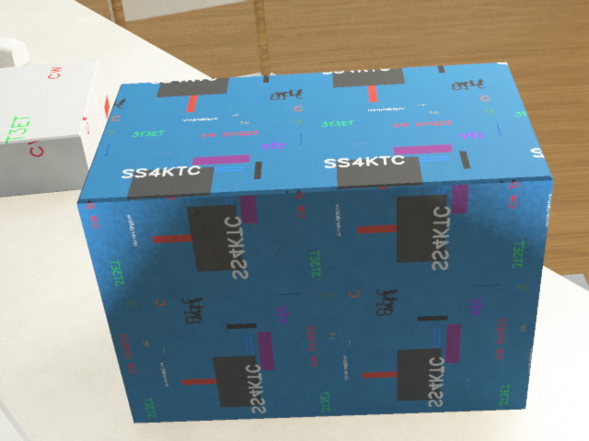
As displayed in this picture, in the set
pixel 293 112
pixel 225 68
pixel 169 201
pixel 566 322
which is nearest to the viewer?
pixel 169 201

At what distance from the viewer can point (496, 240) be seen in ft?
0.76

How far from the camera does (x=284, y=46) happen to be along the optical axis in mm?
3794

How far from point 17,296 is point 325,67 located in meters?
3.35

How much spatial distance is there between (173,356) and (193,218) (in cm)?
5.0

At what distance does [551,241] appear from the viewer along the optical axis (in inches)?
102.24

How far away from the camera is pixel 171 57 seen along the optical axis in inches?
19.11

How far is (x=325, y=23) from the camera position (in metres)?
3.96

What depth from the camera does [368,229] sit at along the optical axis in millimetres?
229

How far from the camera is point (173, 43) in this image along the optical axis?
389.6 cm

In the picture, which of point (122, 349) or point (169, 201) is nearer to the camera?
point (169, 201)

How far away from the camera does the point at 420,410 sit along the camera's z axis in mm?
268

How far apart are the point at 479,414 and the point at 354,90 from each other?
0.10 meters

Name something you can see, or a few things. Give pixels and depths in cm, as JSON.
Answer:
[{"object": "box", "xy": [320, 243], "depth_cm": 23.2}]

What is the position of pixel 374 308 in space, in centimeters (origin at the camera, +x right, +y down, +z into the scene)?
(2.2, 2.4, 24.5)

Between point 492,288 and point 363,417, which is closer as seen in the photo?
point 492,288

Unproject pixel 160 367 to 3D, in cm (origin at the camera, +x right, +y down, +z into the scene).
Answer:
(-3.9, 4.3, 25.9)

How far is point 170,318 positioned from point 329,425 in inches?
2.39
